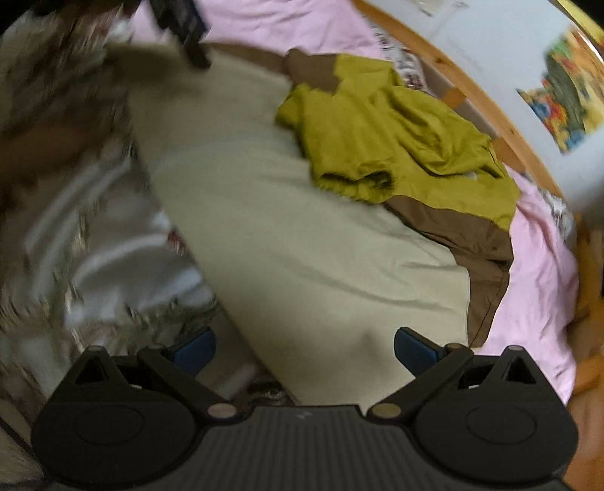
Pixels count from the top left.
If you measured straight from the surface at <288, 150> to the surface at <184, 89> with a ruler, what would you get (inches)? 5.6
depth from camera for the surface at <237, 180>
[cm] 22.9
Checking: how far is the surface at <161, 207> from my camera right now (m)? 0.198
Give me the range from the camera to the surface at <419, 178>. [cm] 39.1
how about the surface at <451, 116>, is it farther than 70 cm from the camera no
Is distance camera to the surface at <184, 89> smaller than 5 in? no
